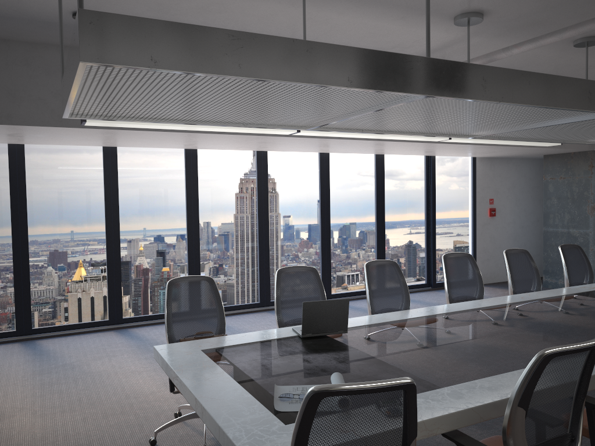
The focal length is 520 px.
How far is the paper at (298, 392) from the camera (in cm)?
268.1
